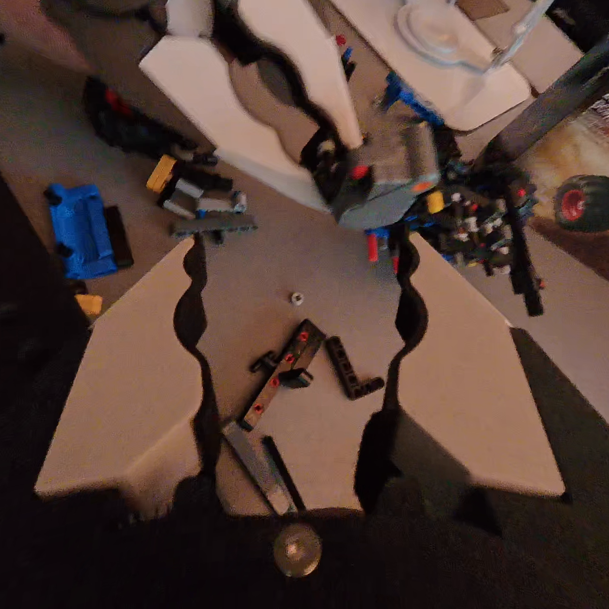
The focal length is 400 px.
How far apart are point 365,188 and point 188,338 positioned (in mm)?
93

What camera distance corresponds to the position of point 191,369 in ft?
0.262

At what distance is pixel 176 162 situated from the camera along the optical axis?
246mm

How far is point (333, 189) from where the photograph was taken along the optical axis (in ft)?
0.560

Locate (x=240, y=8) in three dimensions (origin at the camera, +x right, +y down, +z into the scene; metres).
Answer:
(-0.025, -0.115, 0.144)

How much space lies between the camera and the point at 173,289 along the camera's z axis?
100 mm

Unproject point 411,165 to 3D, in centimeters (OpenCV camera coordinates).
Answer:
(4.0, -5.4, 14.8)

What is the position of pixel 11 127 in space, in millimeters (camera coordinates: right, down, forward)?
(-176, -107, 230)

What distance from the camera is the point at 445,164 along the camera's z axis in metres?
0.267

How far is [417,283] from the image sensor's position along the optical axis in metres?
0.104

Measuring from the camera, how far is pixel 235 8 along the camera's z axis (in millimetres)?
144

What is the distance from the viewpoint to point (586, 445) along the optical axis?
69mm

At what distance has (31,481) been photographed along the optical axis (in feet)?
0.204

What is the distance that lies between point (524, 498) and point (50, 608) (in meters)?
0.062
